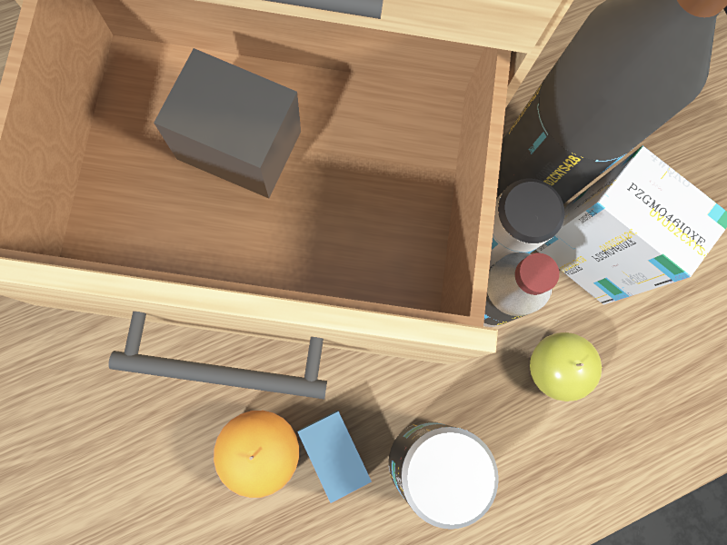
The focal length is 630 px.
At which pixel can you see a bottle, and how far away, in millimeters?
(519, 286), 478 millimeters

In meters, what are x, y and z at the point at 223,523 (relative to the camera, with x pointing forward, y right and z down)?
(0.558, -0.125, 0.223)

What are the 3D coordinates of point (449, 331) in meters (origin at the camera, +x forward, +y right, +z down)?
(0.319, 0.044, 0.030)

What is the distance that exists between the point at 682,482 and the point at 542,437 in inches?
5.43

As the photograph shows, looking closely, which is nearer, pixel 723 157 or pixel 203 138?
pixel 203 138

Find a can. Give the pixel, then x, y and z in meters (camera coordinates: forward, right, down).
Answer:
(443, 473), at (0.471, 0.060, 0.151)

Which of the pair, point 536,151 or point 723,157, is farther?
point 723,157

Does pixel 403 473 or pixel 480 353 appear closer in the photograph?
pixel 480 353

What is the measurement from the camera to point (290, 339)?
1.379 feet

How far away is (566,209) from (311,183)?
0.28 metres

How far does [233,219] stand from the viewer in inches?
17.97

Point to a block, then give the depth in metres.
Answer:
(230, 123), 0.403 metres

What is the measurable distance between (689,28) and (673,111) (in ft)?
0.20

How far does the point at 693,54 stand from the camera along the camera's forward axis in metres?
0.37

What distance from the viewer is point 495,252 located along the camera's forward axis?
54.0cm

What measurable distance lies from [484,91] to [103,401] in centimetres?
42.8

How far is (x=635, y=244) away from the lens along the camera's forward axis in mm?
486

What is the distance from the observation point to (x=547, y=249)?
60.3cm

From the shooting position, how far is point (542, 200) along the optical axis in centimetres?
49.1

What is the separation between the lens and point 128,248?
448 millimetres
